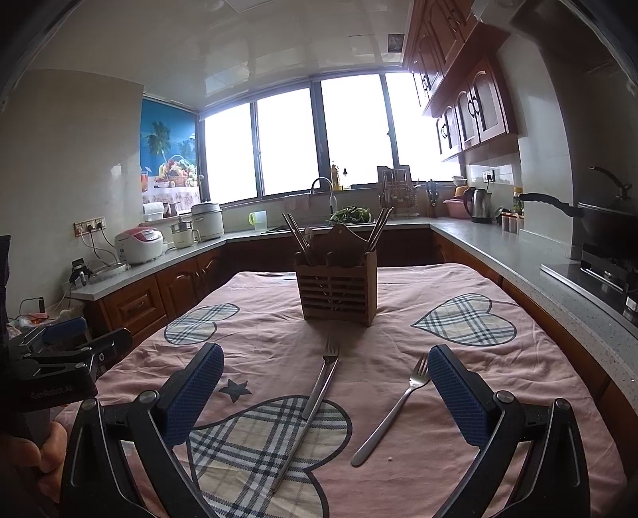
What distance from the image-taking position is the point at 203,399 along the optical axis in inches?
3.32

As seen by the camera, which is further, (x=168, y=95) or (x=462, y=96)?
(x=168, y=95)

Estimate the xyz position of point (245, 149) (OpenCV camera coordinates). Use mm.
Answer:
(-820, -1287, 2231)

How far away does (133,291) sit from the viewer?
90.8 cm

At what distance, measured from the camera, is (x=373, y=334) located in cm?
41.9

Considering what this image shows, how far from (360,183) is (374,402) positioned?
210.6cm

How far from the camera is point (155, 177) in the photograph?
1676mm

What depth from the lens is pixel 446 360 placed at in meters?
0.09

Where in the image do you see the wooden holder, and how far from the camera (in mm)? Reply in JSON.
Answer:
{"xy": [337, 285], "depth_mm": 453}

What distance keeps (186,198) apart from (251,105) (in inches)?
46.62

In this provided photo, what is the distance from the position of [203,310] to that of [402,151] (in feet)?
6.94

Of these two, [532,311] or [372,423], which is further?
[532,311]

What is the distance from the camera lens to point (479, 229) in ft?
3.51

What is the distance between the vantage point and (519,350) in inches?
10.85

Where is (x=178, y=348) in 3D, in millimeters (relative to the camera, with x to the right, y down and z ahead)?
(-280, 145, 396)

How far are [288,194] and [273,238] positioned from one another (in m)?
0.80

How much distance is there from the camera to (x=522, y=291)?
0.42 metres

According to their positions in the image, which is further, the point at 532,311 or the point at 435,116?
the point at 435,116
